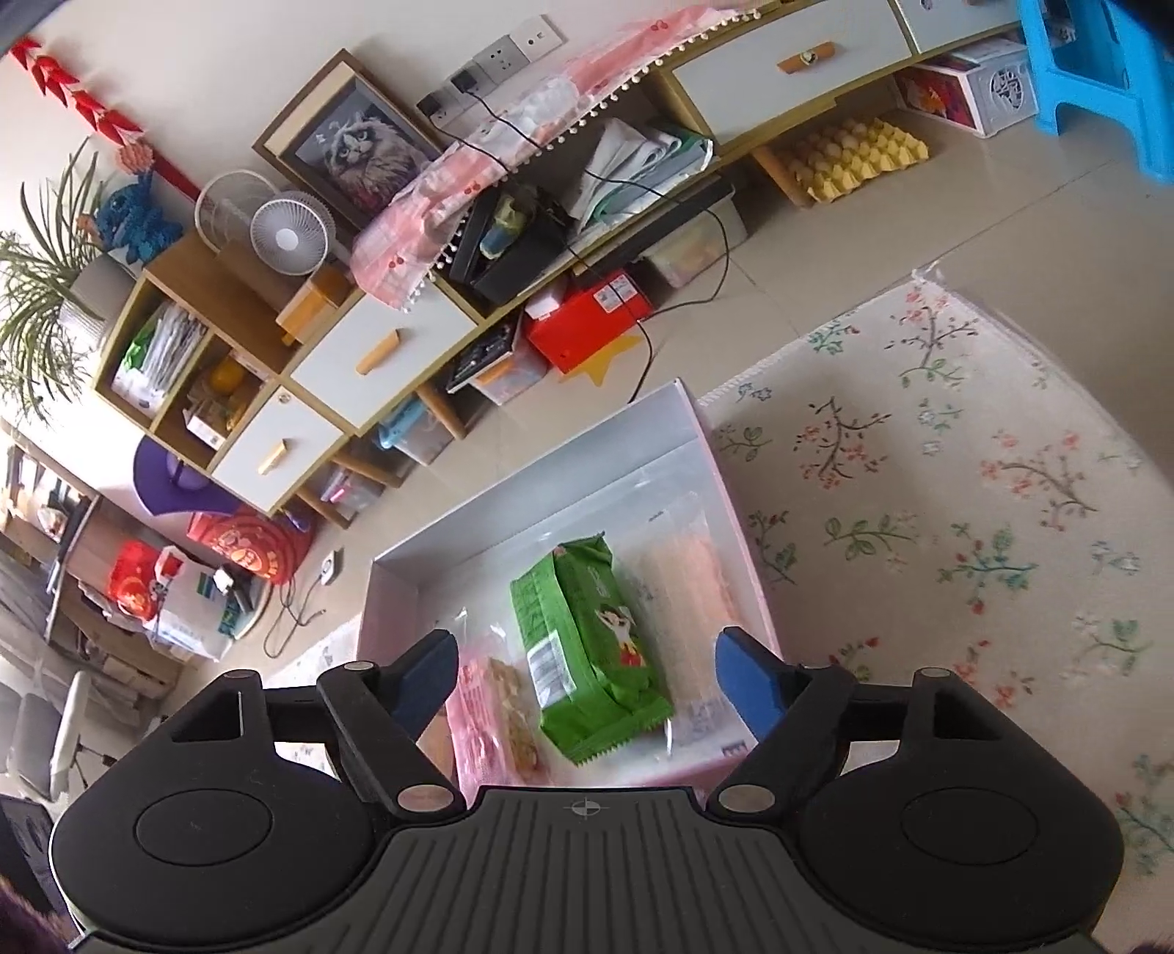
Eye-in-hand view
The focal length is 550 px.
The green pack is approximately 2.0 inches in width.
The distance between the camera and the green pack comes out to 8.4 inches.
